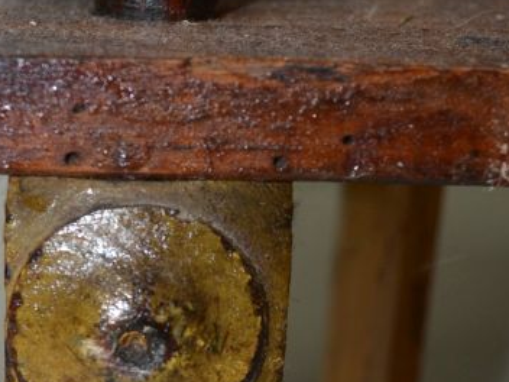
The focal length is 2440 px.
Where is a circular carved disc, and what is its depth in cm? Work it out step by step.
Pixel: (136, 327)
Endpoints: (9, 327), (261, 330)
Apparent span = √((261 - 9)² + (330 - 327)²) = 252 px
Physical span ≈ 3.3 cm
Distance from the camera = focal length × physical span / apparent span = 2440 × 3.3 / 252 = 32.0 cm
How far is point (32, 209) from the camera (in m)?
0.32
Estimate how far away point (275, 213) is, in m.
0.32
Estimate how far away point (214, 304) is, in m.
0.32
